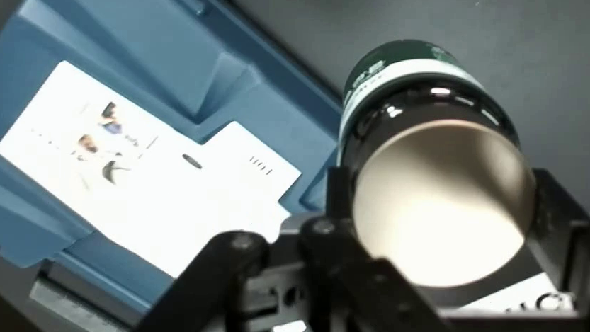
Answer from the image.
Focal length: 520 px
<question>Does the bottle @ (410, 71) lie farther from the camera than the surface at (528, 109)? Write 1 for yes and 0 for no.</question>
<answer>0</answer>
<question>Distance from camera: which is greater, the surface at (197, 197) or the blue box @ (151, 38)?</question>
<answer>surface at (197, 197)</answer>
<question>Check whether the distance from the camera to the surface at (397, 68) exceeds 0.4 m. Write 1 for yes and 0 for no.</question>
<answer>0</answer>
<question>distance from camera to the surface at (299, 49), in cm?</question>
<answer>44.4</answer>
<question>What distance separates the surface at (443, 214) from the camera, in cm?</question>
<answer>15.1</answer>
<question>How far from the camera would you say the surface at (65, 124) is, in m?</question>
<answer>0.398</answer>
